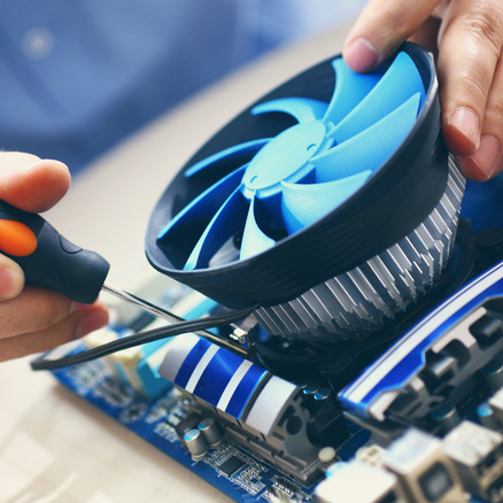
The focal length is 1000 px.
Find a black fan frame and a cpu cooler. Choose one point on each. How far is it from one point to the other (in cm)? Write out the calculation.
Black fan frame: pixel (334, 229), depth ≈ 32.7 cm
Cpu cooler: pixel (318, 202), depth ≈ 35.3 cm
Gap in the image plane ≈ 1.0 cm
Depth gap = 35.3 − 32.7 = 2.6 cm
Distance = √(gap in the image plane² + depth gap²) = √(1.0² + 2.6²) = 2.8 cm
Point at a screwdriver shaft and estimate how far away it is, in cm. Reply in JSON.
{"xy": [179, 319], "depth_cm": 41.9}
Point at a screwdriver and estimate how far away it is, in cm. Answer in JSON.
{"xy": [30, 245], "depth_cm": 39.3}
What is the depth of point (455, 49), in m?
0.40
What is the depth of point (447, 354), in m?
0.35
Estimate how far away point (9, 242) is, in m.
0.39
